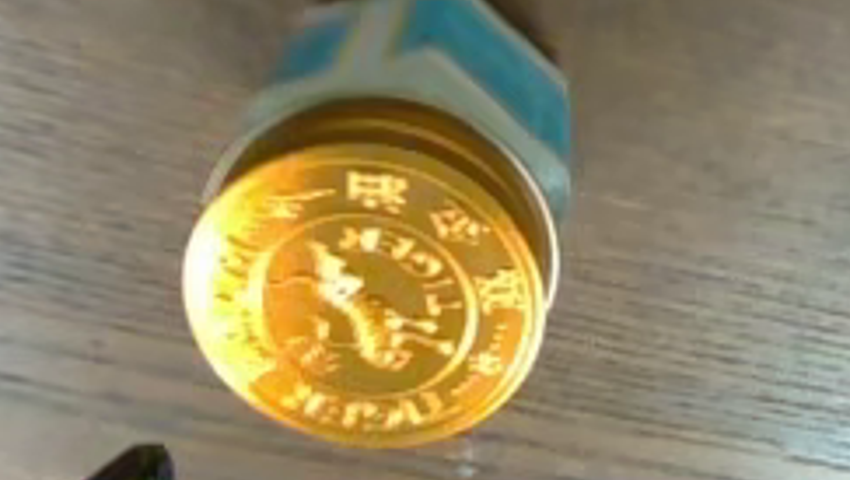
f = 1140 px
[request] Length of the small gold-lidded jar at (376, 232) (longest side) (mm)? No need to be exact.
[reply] 58 mm
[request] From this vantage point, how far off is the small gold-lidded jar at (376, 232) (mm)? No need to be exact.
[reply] 115 mm
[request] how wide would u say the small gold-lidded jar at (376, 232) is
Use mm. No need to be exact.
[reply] 36 mm
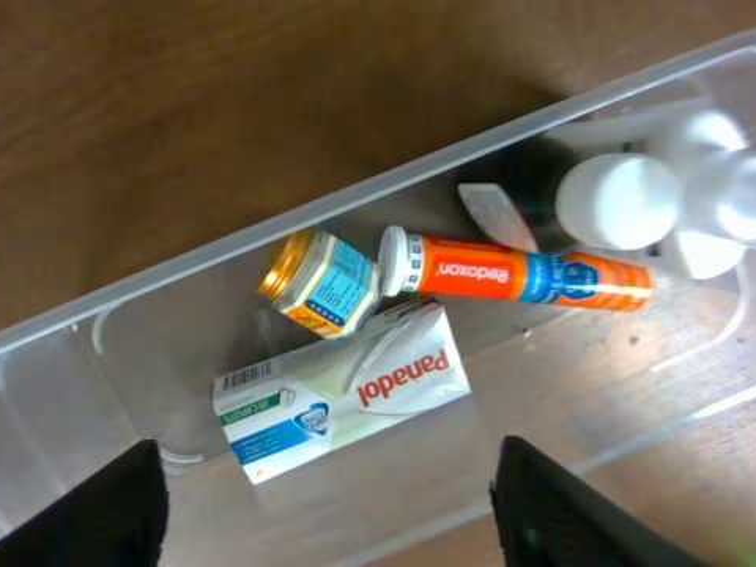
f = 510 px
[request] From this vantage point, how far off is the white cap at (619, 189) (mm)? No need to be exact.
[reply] 155 mm
